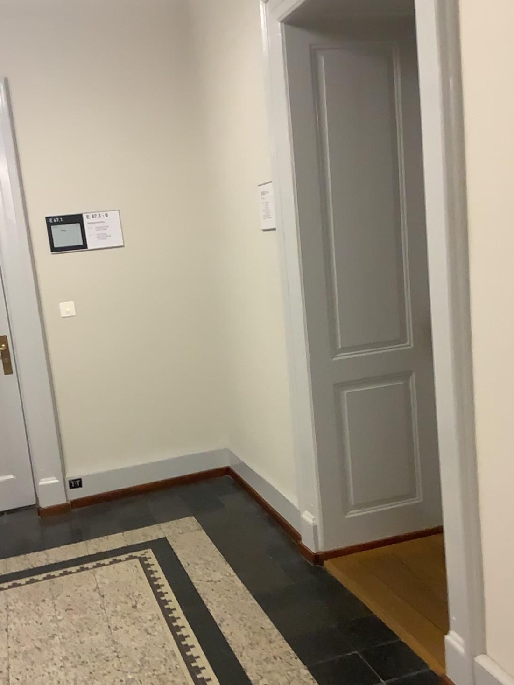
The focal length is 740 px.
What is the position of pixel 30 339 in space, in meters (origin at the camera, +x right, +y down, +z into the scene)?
(-1.33, -0.02, 4.33)

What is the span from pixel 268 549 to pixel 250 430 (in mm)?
794

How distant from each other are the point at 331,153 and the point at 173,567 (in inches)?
79.2

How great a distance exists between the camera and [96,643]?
2.85 meters

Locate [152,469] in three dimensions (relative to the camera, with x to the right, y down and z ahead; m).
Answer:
(-0.65, 0.79, 4.62)

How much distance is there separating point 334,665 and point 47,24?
3.60 m

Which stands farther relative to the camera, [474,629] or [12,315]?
[12,315]

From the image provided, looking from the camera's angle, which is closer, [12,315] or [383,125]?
[383,125]

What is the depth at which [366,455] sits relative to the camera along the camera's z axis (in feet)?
11.2

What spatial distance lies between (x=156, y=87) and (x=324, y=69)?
158 cm

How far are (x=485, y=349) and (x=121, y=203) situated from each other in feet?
9.52

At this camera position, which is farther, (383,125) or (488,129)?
(383,125)

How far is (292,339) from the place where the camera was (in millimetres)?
3276

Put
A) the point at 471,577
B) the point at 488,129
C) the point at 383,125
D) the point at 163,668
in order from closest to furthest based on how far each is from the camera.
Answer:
the point at 488,129 < the point at 471,577 < the point at 163,668 < the point at 383,125

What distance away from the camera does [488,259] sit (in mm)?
1953

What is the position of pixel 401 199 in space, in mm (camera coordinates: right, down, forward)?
(637, -632, 3323)

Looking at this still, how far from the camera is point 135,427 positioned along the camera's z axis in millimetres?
4578

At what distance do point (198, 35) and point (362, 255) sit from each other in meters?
1.90

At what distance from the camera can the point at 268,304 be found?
142 inches

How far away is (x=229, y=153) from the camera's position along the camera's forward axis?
3.96m

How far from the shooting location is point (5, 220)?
14.0 ft

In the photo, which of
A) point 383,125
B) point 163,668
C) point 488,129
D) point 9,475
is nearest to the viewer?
point 488,129

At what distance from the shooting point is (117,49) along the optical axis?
4.30 metres
